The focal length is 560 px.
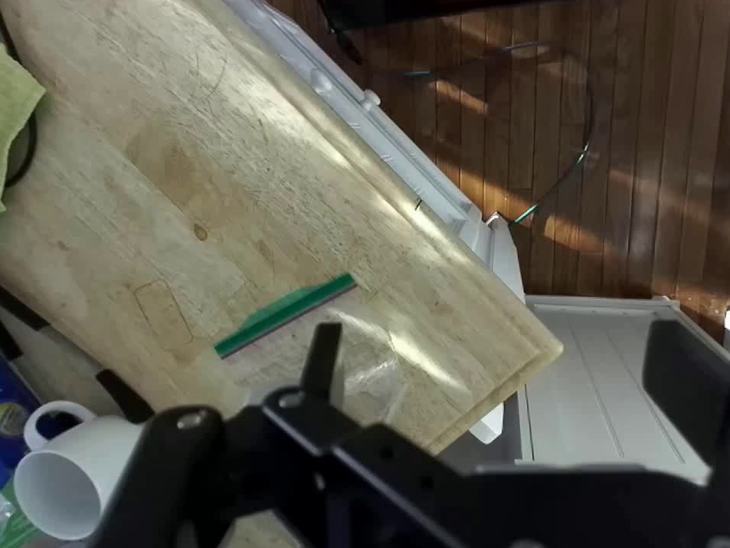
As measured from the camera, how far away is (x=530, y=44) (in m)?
1.297

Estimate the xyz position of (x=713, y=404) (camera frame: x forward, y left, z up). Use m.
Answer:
(0.124, -0.079, -0.030)

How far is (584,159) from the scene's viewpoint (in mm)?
1328

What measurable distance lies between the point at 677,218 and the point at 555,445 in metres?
0.885

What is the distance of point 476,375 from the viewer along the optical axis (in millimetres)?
526

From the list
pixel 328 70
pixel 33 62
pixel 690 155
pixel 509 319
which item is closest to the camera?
pixel 509 319

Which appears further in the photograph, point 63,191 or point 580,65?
point 580,65

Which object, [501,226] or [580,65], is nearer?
[501,226]

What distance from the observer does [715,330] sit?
4.416ft

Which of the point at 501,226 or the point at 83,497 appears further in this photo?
the point at 501,226

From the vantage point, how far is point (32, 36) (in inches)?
21.81

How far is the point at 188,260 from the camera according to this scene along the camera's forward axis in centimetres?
56.9

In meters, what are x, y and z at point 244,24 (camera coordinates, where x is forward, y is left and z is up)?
(0.515, 0.108, 0.225)

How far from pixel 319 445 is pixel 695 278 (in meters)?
1.479

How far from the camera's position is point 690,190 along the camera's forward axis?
1.289m

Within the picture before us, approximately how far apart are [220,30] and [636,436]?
2.186ft

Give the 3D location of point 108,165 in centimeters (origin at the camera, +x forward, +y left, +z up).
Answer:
(56.6, 25.2, 10.7)

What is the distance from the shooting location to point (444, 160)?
1403 mm

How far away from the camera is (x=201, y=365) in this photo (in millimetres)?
593

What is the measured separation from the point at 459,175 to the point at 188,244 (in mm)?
960

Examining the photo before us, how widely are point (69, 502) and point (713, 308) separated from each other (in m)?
1.388

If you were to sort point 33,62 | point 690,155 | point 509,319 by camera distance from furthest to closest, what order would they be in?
1. point 690,155
2. point 33,62
3. point 509,319

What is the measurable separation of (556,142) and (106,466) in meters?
1.174
